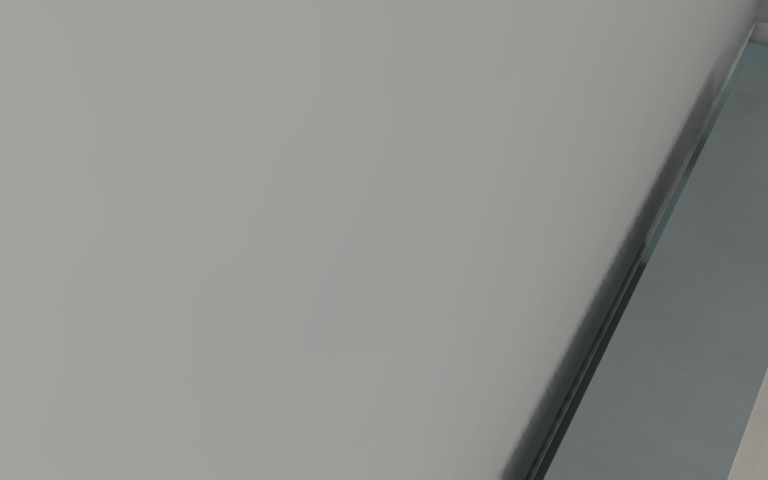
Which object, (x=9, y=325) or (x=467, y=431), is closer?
(x=9, y=325)

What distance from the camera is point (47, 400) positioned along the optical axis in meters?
0.104

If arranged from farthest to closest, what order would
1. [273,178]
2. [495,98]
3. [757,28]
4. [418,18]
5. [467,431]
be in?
[757,28] > [467,431] > [495,98] > [418,18] > [273,178]

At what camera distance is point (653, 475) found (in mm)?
779

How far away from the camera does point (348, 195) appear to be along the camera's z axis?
16.5 cm

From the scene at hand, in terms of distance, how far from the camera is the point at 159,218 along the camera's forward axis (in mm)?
109

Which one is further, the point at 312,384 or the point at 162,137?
the point at 312,384

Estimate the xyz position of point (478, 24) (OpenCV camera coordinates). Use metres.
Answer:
(0.034, -0.078, 0.194)

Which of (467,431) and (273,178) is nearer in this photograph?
(273,178)

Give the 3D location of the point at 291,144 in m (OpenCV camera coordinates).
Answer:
(-0.023, -0.024, 0.134)

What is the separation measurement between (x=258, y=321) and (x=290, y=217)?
3.1 cm

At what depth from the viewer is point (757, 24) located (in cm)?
243.9

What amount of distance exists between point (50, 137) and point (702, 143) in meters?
2.499

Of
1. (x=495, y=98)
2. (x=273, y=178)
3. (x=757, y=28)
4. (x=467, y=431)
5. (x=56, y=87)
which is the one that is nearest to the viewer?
(x=56, y=87)

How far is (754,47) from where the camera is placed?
2.481 metres

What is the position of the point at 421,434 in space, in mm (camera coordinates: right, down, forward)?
(24, 127, 349)

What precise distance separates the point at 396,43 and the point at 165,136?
0.259 ft

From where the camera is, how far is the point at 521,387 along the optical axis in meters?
0.665

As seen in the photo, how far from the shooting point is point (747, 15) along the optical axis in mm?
1812

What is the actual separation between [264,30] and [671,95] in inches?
33.65

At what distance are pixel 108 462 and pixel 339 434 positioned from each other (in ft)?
0.402

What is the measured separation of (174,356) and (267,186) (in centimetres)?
4.7

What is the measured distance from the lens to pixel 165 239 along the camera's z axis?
113 millimetres
